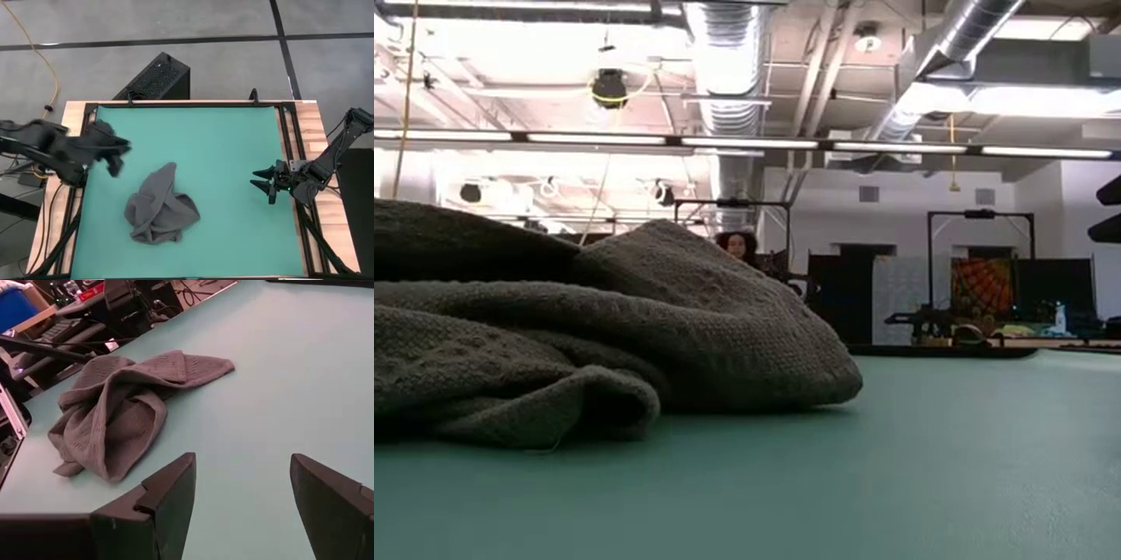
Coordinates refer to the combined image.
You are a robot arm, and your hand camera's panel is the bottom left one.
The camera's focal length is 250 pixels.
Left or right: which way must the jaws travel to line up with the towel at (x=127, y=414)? left
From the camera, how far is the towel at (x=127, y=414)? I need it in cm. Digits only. 37.0
